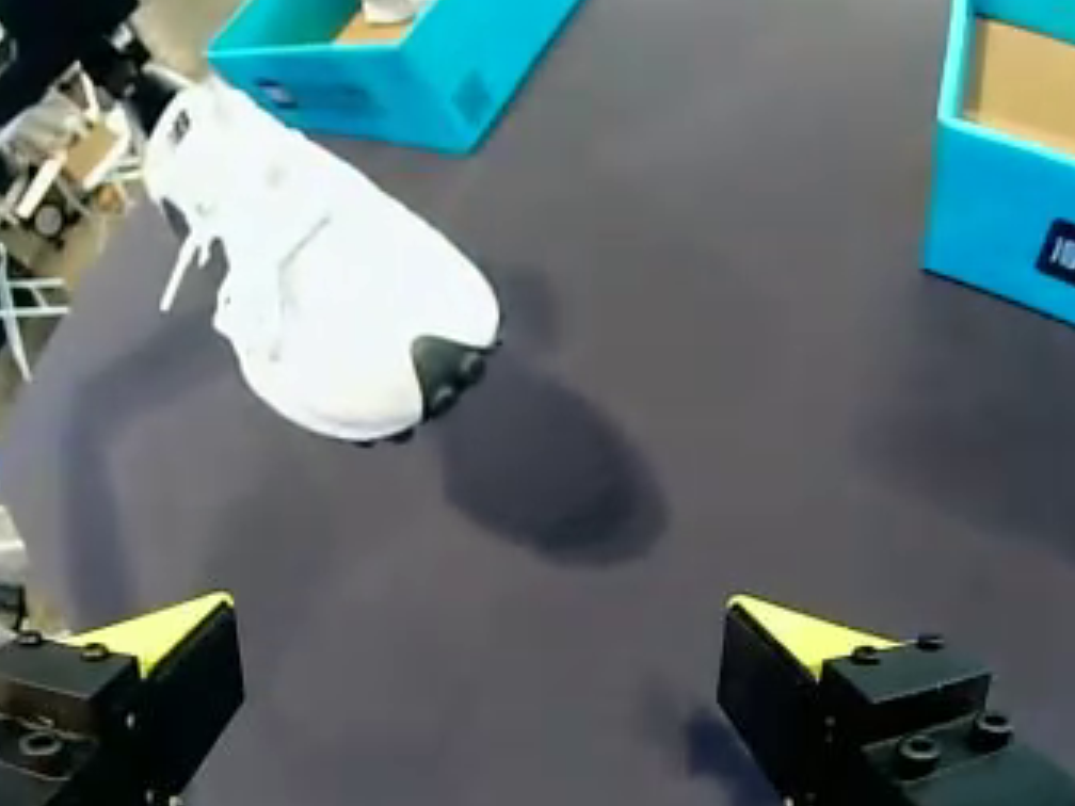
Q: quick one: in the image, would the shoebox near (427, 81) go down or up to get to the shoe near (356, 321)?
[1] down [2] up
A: [1] down
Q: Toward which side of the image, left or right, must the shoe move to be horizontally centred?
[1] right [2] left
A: [1] right
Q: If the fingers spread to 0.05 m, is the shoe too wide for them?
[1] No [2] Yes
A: [2] Yes
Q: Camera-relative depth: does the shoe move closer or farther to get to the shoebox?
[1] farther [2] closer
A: [1] farther
